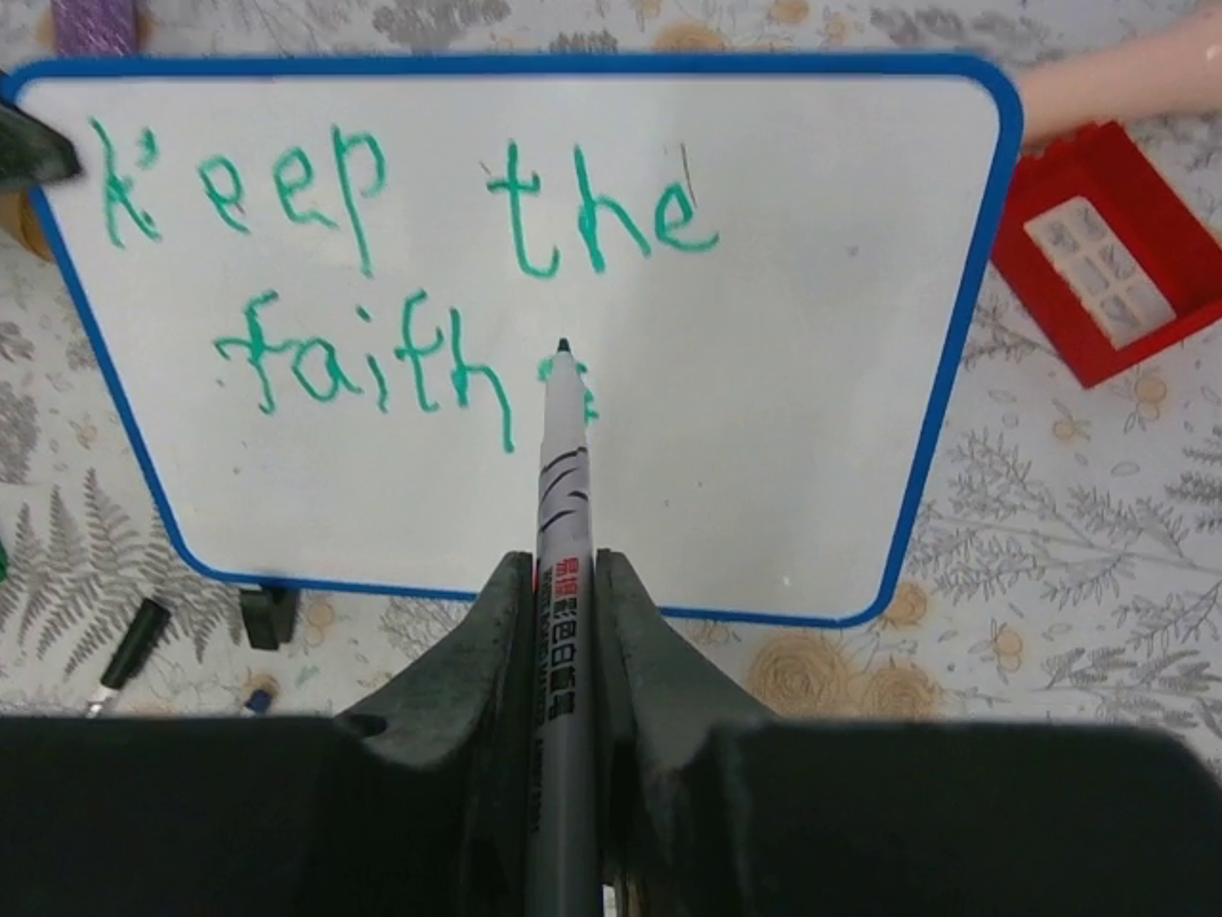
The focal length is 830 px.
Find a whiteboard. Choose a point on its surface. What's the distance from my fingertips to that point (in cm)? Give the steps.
Where the fingertips would meet: pixel (565, 570), depth ≈ 14.9 cm
Whiteboard: pixel (344, 228), depth ≈ 25.9 cm
Forward = object depth − fingertip depth = 25.9 − 14.9 = 11.0 cm
Right of the fingertips ≈ -7.0 cm
Down from the fingertips ≈ -9.4 cm
Straight-line distance = √(forward² + right² + down²) = √(11.0² + (-7.0)² + (-9.4)²) = 16.1 cm
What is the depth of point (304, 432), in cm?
30.8
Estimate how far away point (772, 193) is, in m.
0.24
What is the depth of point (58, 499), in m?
0.41
